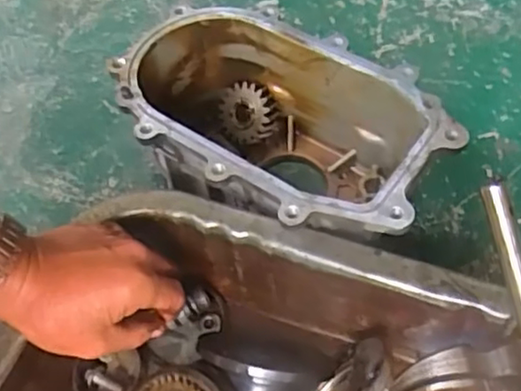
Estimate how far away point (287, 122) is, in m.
0.48
